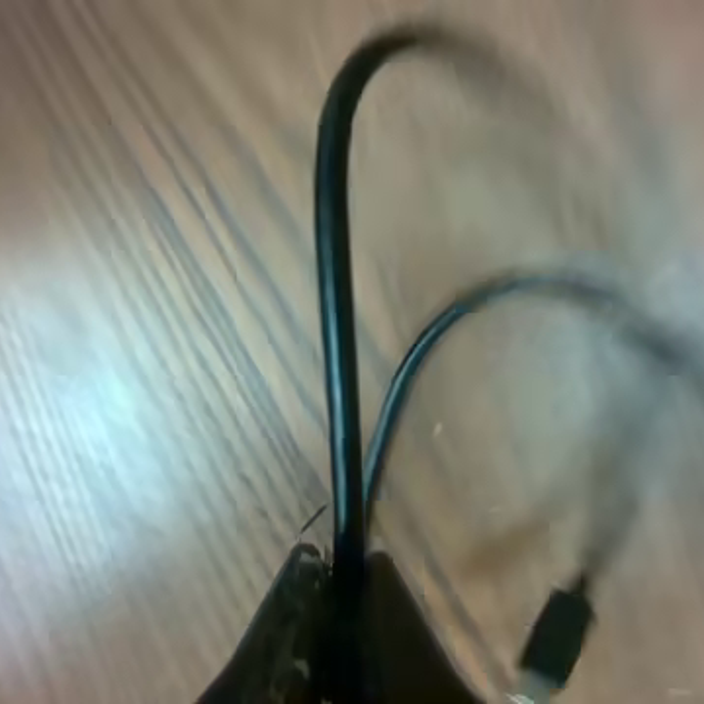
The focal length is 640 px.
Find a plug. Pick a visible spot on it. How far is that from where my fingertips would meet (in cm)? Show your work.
Where the fingertips would meet: pixel (354, 582), depth ≈ 9.5 cm
Plug: pixel (558, 630), depth ≈ 19.9 cm
Forward = object depth - fingertip depth = 19.9 - 9.5 = 10.4 cm
Right of the fingertips ≈ 6.4 cm
Down from the fingertips ≈ 5.4 cm
Distance = √(forward² + right² + down²) = √(10.4² + 6.4² + 5.4²) = 13.4 cm
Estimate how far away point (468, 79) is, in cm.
18.7
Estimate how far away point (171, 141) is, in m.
0.20
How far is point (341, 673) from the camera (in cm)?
6.8
